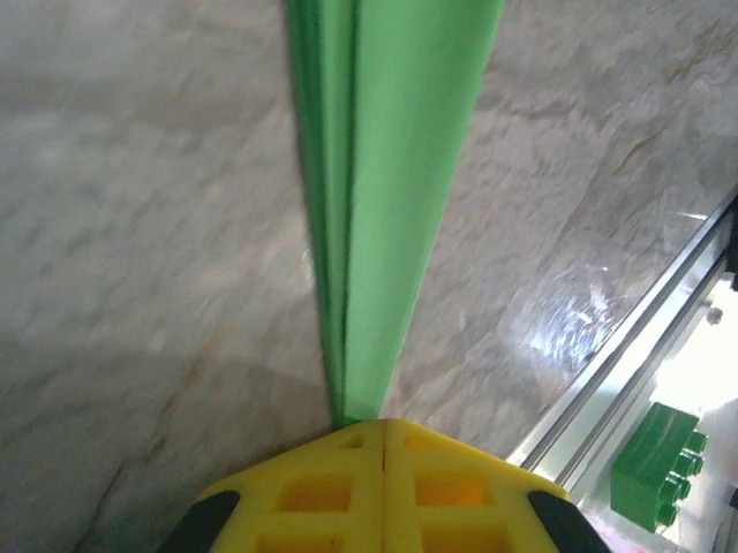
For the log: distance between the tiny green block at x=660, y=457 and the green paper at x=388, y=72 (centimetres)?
My estimate is 21.2 cm.
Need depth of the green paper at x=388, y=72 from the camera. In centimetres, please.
Around 7.2 cm.
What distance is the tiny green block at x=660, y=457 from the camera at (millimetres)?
I'd say 200 mm.
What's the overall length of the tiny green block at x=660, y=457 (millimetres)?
It's 56 mm long.
